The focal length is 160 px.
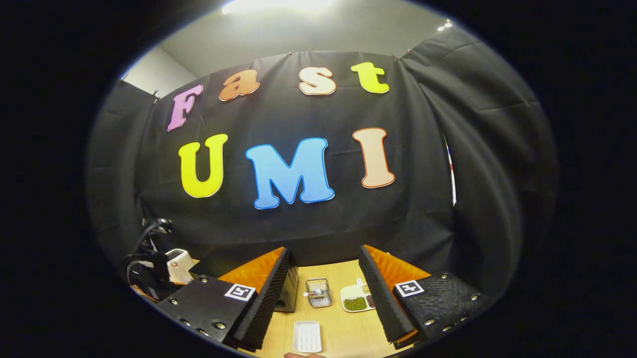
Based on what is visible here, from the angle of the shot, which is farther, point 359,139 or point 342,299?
point 359,139

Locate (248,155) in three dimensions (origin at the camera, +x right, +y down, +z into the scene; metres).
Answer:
(-0.294, -0.125, 0.600)

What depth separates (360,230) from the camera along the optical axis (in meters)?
0.64

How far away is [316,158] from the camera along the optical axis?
0.63 meters

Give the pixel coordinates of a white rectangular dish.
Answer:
(307, 336)

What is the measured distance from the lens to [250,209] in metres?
0.60

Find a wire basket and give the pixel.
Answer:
[318, 292]

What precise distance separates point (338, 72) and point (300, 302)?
116.8cm

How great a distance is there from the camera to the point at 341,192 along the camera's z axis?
63.9 cm

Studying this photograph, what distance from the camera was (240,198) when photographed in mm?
597

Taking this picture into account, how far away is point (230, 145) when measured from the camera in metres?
0.59

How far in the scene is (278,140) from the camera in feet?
2.02

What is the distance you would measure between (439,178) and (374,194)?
37.0 centimetres

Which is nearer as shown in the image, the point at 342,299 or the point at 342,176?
the point at 342,299

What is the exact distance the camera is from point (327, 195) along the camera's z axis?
24.87 inches

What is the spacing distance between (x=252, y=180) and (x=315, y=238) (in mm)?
378

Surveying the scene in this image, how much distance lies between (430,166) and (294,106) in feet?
2.33

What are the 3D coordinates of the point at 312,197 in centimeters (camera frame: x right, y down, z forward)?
(-3.0, 6.5, 62.7)
